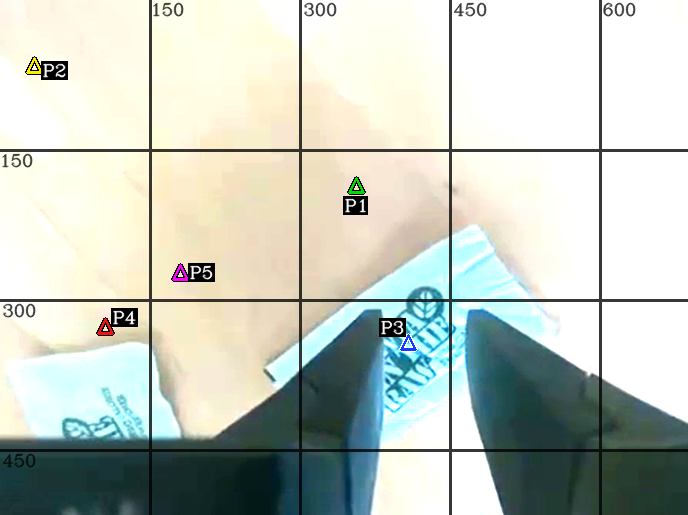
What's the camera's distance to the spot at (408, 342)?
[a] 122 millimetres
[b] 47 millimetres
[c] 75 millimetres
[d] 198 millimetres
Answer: [a] 122 millimetres
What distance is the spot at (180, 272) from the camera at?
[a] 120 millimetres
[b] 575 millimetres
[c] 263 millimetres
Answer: [a] 120 millimetres
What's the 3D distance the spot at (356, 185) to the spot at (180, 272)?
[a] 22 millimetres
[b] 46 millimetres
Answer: [b] 46 millimetres
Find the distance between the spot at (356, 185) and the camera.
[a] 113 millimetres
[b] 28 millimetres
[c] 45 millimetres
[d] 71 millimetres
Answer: [a] 113 millimetres
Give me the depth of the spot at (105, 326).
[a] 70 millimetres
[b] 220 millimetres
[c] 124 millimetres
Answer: [c] 124 millimetres
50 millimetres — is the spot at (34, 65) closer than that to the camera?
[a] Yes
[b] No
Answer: [b] No
